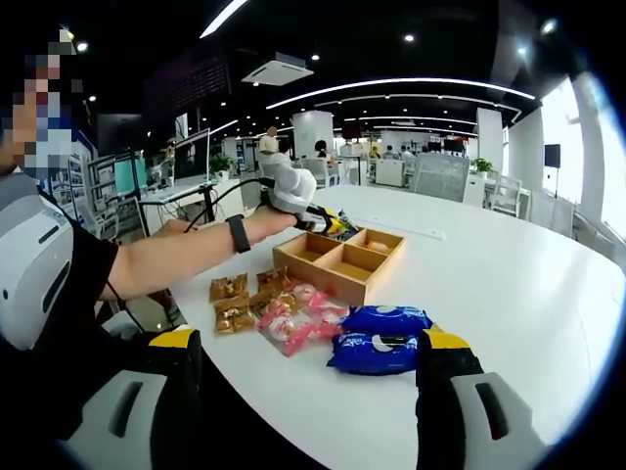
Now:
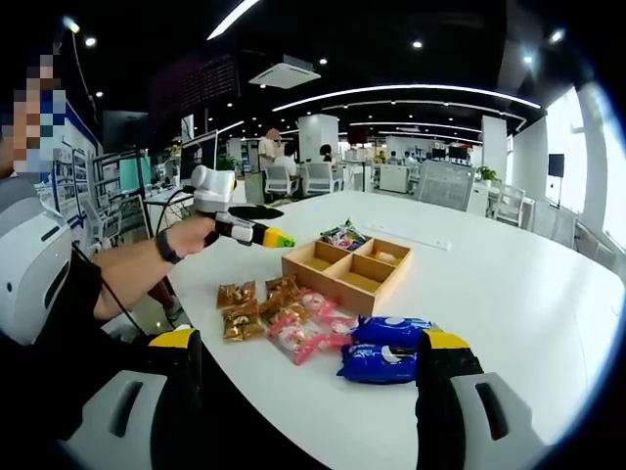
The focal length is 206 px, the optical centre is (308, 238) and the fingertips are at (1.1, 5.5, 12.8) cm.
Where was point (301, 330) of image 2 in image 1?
[291, 320]
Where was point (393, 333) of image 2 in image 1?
[385, 322]
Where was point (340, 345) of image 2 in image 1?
[331, 335]
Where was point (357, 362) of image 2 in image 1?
[347, 352]
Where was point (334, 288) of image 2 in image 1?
[325, 278]
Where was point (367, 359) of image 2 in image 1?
[356, 348]
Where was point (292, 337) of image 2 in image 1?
[282, 327]
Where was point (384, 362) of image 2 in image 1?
[375, 351]
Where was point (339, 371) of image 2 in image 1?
[329, 361]
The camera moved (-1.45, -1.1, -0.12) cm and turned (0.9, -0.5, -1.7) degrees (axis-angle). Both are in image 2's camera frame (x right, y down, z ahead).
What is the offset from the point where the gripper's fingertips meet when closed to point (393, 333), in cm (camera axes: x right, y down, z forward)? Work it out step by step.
Match in image 1: (385, 322)
Lens distortion: too large to triangulate
Depth by eye ≈ 22.1 cm
Right of the camera ≈ 10.5 cm
Down from the camera ≈ 11.7 cm
Offset = (right, down, depth) - fingertips = (10.5, 11.7, 22.1) - (1.1, 5.5, 12.8) = (9.4, 6.2, 9.3) cm
Is that point where the fingertips would close? no
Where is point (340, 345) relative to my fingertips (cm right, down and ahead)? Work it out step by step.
Match in image 1: (331, 335)
Lens distortion: too large to triangulate
Depth by eye ≈ 23.9 cm
Right of the camera ≈ 4.2 cm
Down from the camera ≈ 13.7 cm
Offset = (right, down, depth) - fingertips = (4.2, 13.7, 23.9) - (1.1, 5.5, 12.8) = (3.1, 8.2, 11.1) cm
Is that point where the fingertips would close? no
